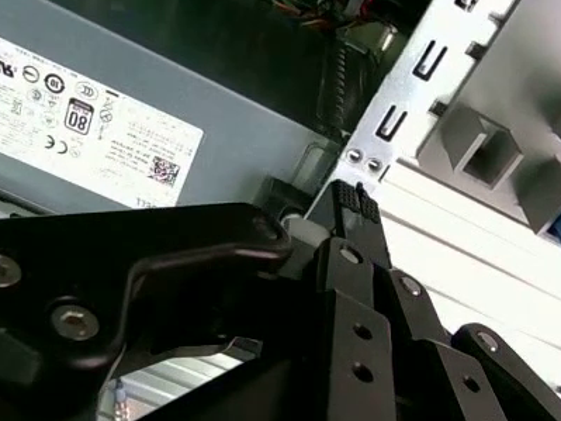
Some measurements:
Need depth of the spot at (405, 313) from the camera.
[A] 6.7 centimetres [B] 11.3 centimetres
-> [B] 11.3 centimetres
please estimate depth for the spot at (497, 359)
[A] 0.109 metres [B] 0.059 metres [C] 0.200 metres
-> [A] 0.109 metres
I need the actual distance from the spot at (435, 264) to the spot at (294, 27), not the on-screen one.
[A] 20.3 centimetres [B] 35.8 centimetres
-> [A] 20.3 centimetres
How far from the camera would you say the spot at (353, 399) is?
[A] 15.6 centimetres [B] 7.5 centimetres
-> [B] 7.5 centimetres
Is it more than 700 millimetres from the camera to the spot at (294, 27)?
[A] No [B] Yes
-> [A] No
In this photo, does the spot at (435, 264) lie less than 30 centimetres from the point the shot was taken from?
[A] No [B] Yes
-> [A] No
